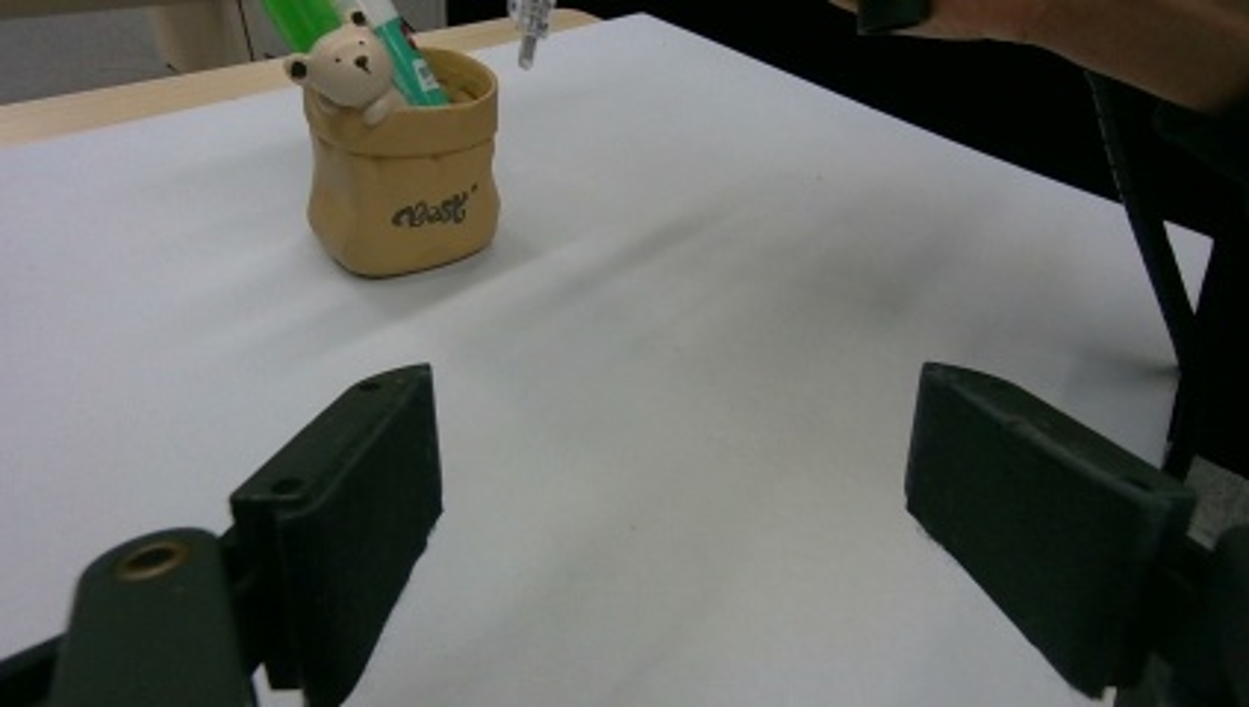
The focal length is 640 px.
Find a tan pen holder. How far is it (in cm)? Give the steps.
Position in the image: (405, 192)
Edges: (318, 164), (491, 159)
Size in the image = √((491 - 318)² + (164 - 159)²) = 173 px
Physical size ≈ 7.0 cm
Distance from the camera = focal length × physical size / size in the image = 640 × 7.0 / 173 = 25.9 cm
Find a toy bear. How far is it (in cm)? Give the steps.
Position in the image: (346, 66)
Edges: (319, 99), (387, 53)
Size in the image = √((387 - 319)² + (99 - 53)²) = 82 px
Physical size ≈ 2.9 cm
Distance from the camera = focal length × physical size / size in the image = 640 × 2.9 / 82 = 22.6 cm
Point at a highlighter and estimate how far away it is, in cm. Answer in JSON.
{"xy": [419, 86], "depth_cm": 26.5}
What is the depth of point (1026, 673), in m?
0.20
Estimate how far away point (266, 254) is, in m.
0.28
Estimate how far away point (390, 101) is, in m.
0.23
